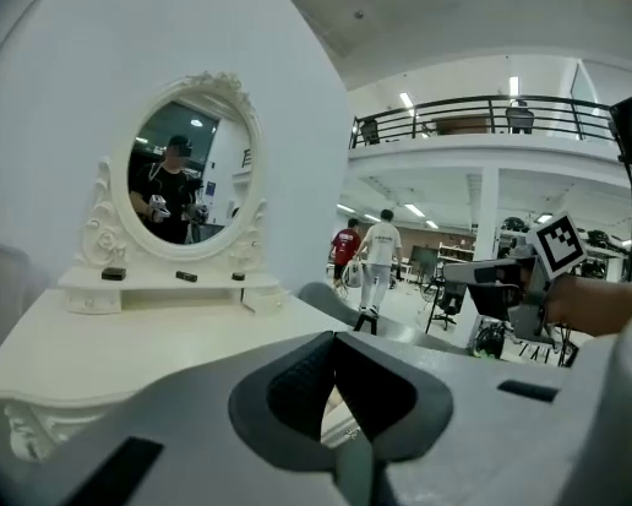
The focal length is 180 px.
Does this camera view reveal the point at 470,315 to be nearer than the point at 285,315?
No

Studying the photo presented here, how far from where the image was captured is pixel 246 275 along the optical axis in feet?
2.478

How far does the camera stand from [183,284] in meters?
0.515

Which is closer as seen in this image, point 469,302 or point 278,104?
point 278,104

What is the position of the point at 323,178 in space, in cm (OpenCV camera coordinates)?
(4.3, -43.7, 102.6)

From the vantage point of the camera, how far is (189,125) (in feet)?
1.681

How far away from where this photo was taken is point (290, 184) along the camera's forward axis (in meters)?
0.866

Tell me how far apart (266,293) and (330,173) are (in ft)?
2.555

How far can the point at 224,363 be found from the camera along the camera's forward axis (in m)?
0.073

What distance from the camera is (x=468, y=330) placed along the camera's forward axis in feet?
5.985

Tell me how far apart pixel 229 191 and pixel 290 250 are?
1.367ft

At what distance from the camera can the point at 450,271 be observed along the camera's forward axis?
0.225 metres

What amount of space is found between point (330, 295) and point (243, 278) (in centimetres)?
60.8

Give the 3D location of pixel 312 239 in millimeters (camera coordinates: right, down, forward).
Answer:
(-18, -78, 1065)

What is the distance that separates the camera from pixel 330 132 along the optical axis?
0.980 meters

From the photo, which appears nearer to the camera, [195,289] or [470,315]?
[195,289]

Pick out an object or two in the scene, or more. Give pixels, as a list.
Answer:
- tabletop (156, 336)

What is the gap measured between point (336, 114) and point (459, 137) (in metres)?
2.141
